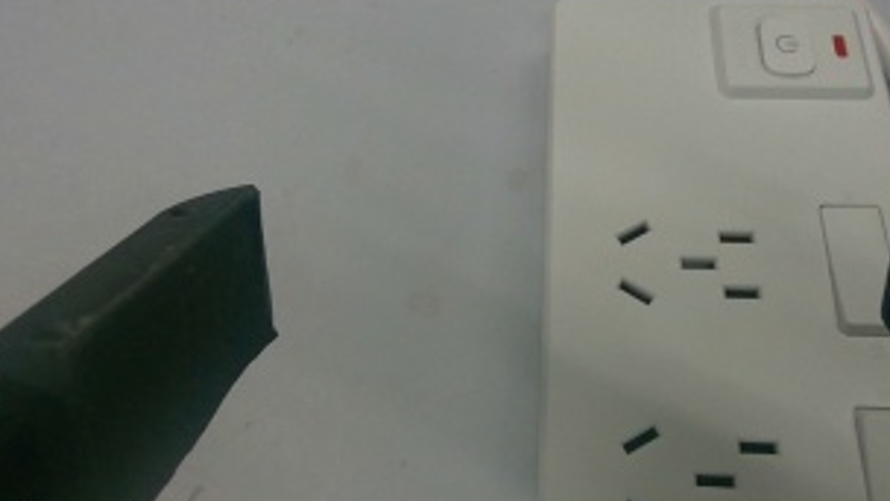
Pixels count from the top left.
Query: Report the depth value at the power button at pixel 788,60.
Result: 163mm
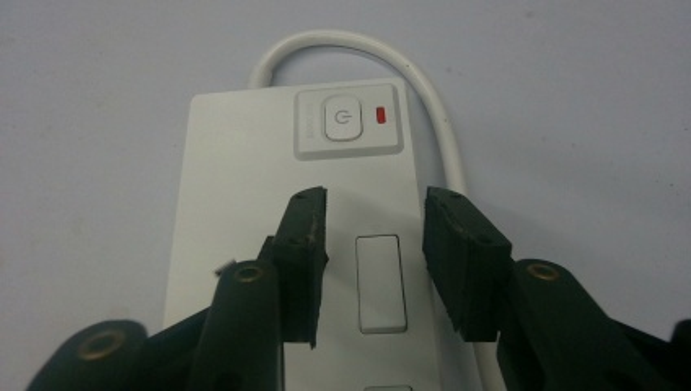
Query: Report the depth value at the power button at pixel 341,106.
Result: 131mm
